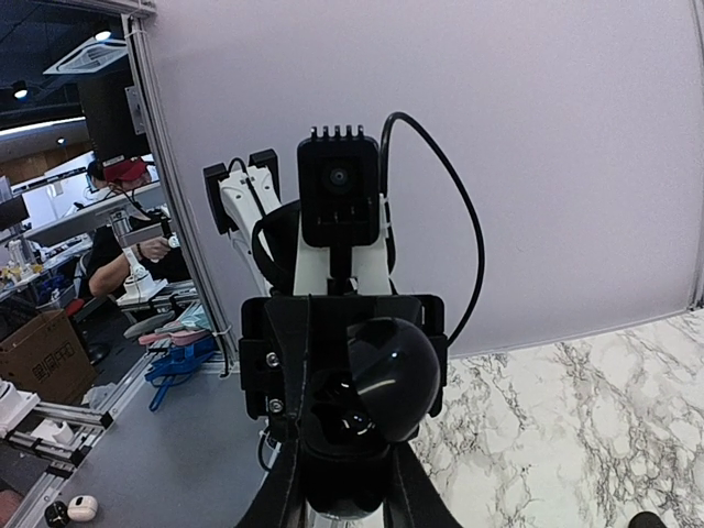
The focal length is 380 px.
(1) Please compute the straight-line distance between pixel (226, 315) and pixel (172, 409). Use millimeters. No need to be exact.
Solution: About 220 mm.
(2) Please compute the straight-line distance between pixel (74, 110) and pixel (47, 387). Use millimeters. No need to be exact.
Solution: About 3892 mm.
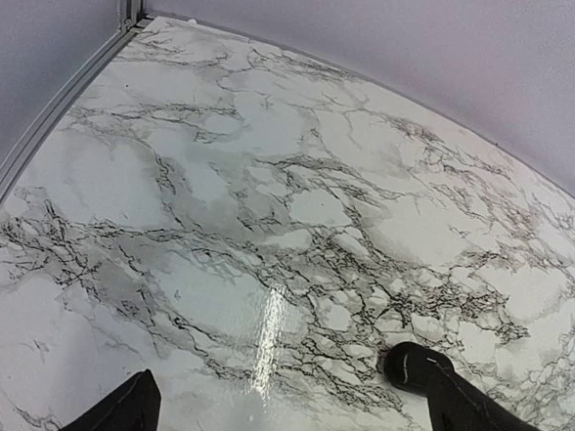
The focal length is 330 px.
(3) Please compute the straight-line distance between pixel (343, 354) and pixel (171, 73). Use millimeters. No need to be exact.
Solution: About 329 mm.
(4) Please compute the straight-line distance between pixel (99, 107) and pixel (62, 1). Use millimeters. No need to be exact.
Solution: About 150 mm.
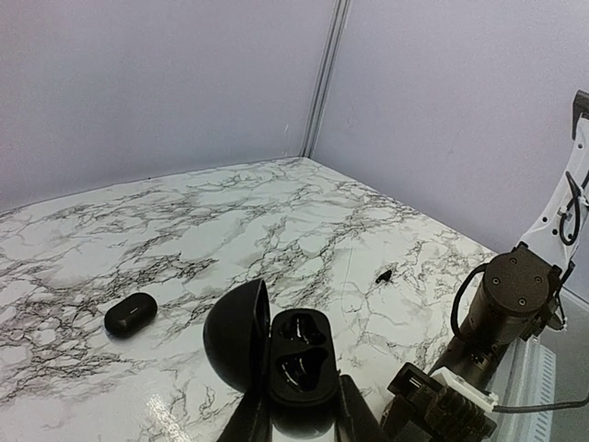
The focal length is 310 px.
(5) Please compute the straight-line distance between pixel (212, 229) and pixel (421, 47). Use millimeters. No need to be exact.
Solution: About 715 mm.
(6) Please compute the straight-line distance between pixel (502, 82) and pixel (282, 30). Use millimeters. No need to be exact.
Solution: About 583 mm.
